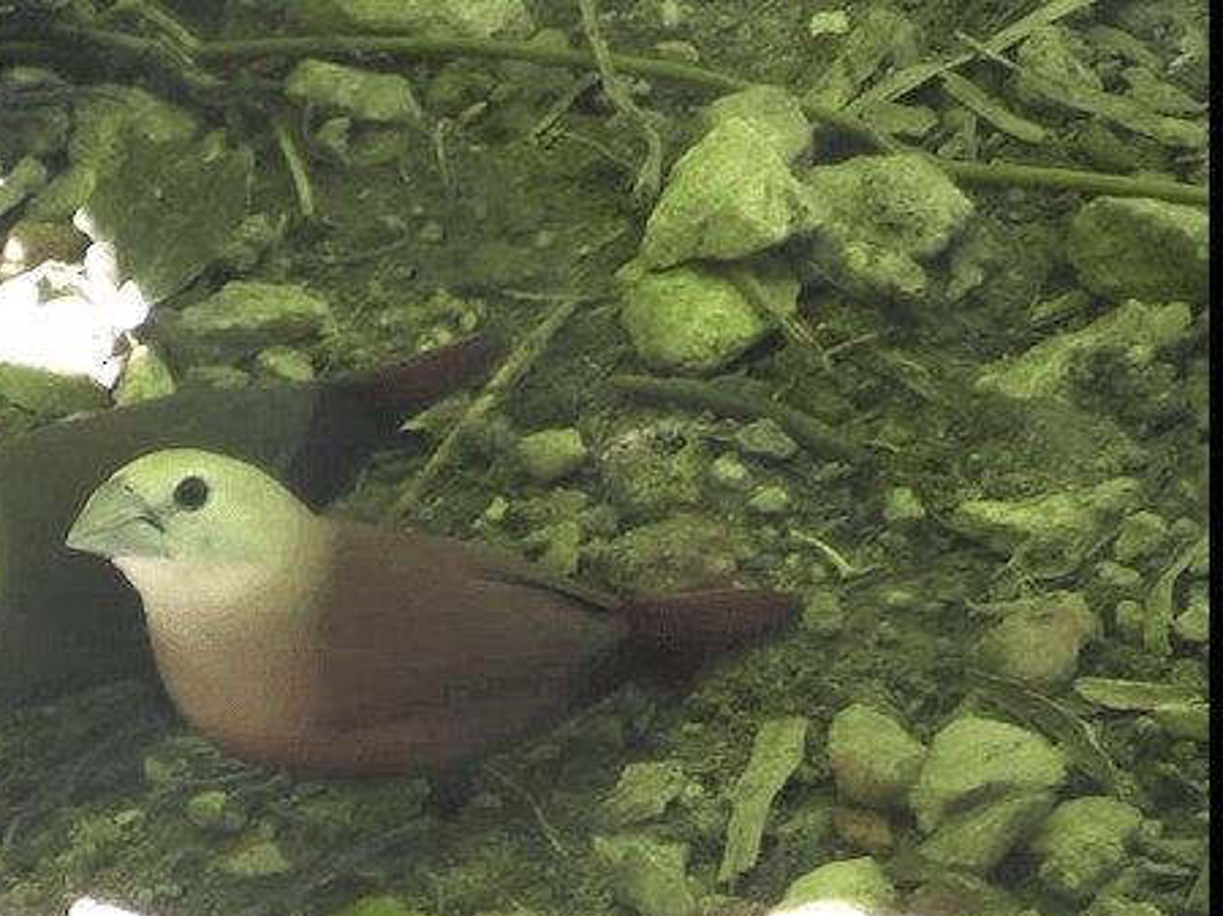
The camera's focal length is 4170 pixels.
Prompt: Distance of the thin twig near <746, 411> from the lens?
[a] 1134 mm
[b] 2136 mm
[c] 602 mm
[d] 319 mm
Response: [c] 602 mm

Prompt: Distance of the brown bird near <14, 509> from the lens?
[a] 574 mm
[b] 294 mm
Response: [a] 574 mm

Prompt: Compute the norm of the vector from the stone near <727, 199> to the gray rock near <1091, 351>.
[a] 57 mm
[b] 108 mm
Response: [a] 57 mm

Prompt: What's the camera depth reading for the gray rock near <1091, 351>?
[a] 84 mm
[b] 162 mm
[c] 313 mm
[d] 607 mm
Response: [d] 607 mm

